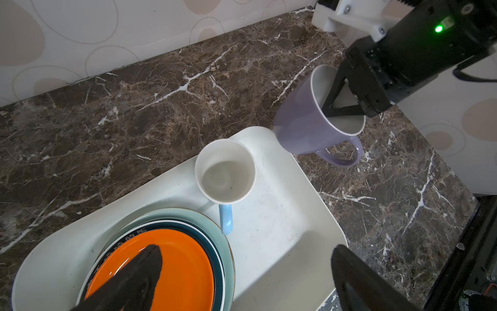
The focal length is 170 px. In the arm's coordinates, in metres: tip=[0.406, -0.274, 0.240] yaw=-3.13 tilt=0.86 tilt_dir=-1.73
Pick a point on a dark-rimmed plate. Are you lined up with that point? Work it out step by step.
Dark-rimmed plate: at (218, 258)
Spot straight below the gripper: (220, 238)
Offset right in the image: about -0.002 m
Offset up in the image: about -0.025 m
Image right, in the arm's axes = (cos(yaw), sin(yaw)) = (cos(-3.13), sin(-3.13)) = (-1.000, -0.012)
Image up, in the arm's axes = (-sin(yaw), cos(yaw)) = (0.012, -1.000)
Move = offset right * image right + offset up * image up = -0.002 * (-1.000, -0.012) + (-0.025) * (0.012, -1.000) = (0.002, 0.025) m
Goal = tip + move = (0.406, -0.274) + (0.002, 0.025) = (0.408, -0.249) m
Length of the move = sqrt(0.002^2 + 0.025^2) = 0.025 m
Lined up (within 0.02 m)? 0.025 >= 0.02, so no
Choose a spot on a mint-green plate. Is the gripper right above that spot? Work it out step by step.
Mint-green plate: at (224, 243)
Spot straight below the gripper: (220, 238)
Offset right in the image: about 0.007 m
Offset up in the image: about -0.007 m
Image right, in the arm's axes = (cos(yaw), sin(yaw)) = (cos(-3.13), sin(-3.13)) = (-1.000, -0.012)
Image up, in the arm's axes = (-sin(yaw), cos(yaw)) = (0.012, -1.000)
Move = offset right * image right + offset up * image up = 0.007 * (-1.000, -0.012) + (-0.007) * (0.012, -1.000) = (-0.007, 0.007) m
Goal = tip + move = (0.406, -0.274) + (-0.007, 0.007) = (0.399, -0.267) m
Length of the move = sqrt((-0.007)^2 + 0.007^2) = 0.010 m
Lined up (within 0.02 m)? 0.010 < 0.02, so yes
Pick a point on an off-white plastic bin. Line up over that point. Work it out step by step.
Off-white plastic bin: at (282, 228)
Spot straight below the gripper: (220, 238)
Offset right in the image: about 0.117 m
Offset up in the image: about 0.014 m
Image right, in the arm's axes = (cos(yaw), sin(yaw)) = (cos(-3.13), sin(-3.13)) = (-1.000, -0.012)
Image up, in the arm's axes = (-sin(yaw), cos(yaw)) = (0.012, -1.000)
Move = offset right * image right + offset up * image up = 0.117 * (-1.000, -0.012) + 0.014 * (0.012, -1.000) = (-0.117, -0.015) m
Goal = tip + move = (0.406, -0.274) + (-0.117, -0.015) = (0.289, -0.289) m
Length of the move = sqrt((-0.117)^2 + (-0.015)^2) = 0.118 m
Lined up before the move (within 0.02 m)? 0.118 >= 0.02, so no
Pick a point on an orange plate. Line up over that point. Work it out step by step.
Orange plate: at (182, 269)
Spot straight below the gripper: (220, 238)
Offset right in the image: about -0.051 m
Offset up in the image: about -0.036 m
Image right, in the arm's axes = (cos(yaw), sin(yaw)) = (cos(-3.13), sin(-3.13)) = (-1.000, -0.012)
Image up, in the arm's axes = (-sin(yaw), cos(yaw)) = (0.012, -1.000)
Move = offset right * image right + offset up * image up = -0.051 * (-1.000, -0.012) + (-0.036) * (0.012, -1.000) = (0.051, 0.037) m
Goal = tip + move = (0.406, -0.274) + (0.051, 0.037) = (0.457, -0.237) m
Length of the move = sqrt(0.051^2 + 0.037^2) = 0.063 m
Lined up before the move (within 0.02 m)? 0.063 >= 0.02, so no
